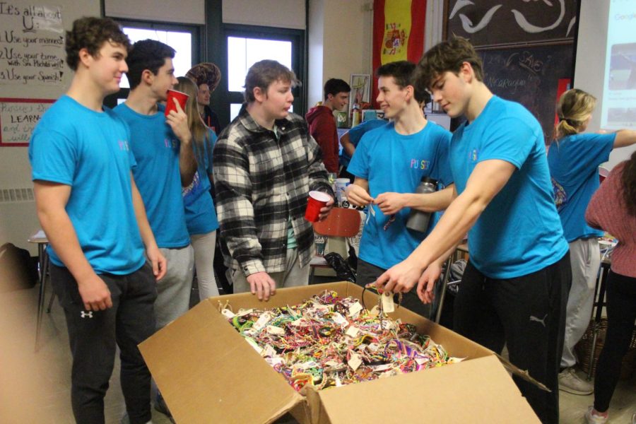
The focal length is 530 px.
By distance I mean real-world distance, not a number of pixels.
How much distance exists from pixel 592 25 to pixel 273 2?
11.7 ft

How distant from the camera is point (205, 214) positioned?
251cm

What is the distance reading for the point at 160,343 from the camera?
57.6 inches

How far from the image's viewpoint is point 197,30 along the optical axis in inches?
233

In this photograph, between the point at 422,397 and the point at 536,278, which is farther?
the point at 536,278

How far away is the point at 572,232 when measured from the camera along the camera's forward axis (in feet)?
8.70

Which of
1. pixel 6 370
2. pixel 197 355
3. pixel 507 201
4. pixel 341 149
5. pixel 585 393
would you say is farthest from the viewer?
pixel 341 149

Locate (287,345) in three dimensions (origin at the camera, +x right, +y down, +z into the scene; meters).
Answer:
(-0.08, 0.36, 1.42)

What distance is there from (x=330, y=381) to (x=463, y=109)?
2.96 ft

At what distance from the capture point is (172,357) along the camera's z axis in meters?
1.38

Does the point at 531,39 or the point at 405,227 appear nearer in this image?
the point at 405,227

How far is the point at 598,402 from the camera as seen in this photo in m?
2.32

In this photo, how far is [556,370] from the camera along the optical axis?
1.67m

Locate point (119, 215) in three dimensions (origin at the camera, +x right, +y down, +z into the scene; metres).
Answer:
(-0.64, 0.01, 1.72)

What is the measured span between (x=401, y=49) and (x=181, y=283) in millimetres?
4491

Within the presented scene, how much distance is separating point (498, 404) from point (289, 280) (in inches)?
44.9

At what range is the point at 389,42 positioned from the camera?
6.11 metres

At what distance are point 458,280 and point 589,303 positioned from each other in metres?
0.67

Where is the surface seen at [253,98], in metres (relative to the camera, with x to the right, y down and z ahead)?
(-0.24, -0.43, 1.99)

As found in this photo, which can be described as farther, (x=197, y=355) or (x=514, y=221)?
(x=514, y=221)

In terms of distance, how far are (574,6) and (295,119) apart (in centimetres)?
317

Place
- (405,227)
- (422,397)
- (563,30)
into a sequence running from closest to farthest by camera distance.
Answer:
(422,397), (405,227), (563,30)

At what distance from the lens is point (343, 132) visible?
6328 millimetres
